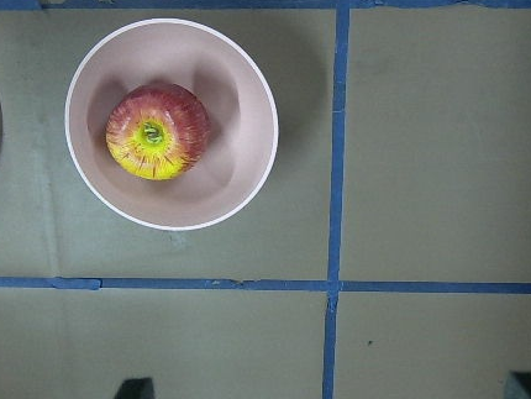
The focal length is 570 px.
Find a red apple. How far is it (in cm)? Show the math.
Position in the image: (158, 129)
Edges: (122, 167), (194, 95)
Size in pixels = √((194 - 122)² + (167 - 95)²) = 102 px
Real size ≈ 7.3 cm
Depth = focal length · real size / size in pixels = 570 · 7.3 / 102 = 40.8 cm
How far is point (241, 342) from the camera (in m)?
0.52
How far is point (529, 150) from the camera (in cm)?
46.4
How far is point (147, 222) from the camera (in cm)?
41.5
